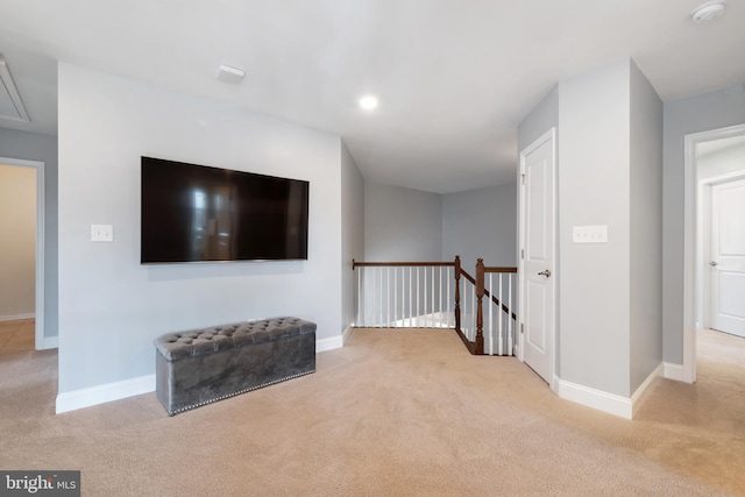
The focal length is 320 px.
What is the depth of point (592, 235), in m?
2.270
